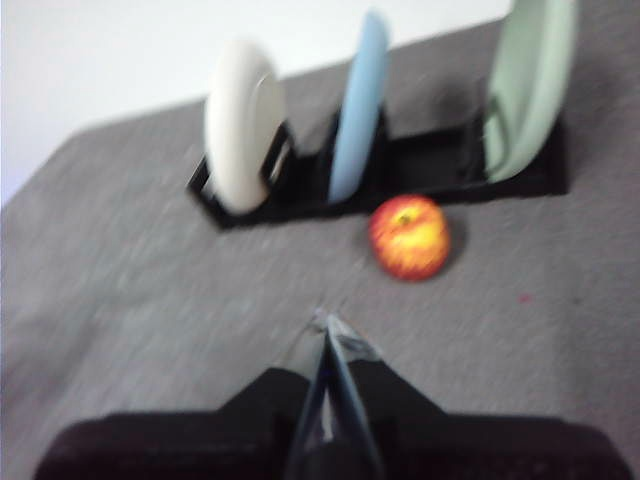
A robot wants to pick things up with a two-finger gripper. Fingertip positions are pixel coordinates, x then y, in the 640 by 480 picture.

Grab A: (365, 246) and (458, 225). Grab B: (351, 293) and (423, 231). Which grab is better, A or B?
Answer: A

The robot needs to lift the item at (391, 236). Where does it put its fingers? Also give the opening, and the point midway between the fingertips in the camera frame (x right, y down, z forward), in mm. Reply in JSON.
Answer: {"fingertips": [[364, 256], [456, 226]], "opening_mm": 87, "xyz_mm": [75, 3, 413]}

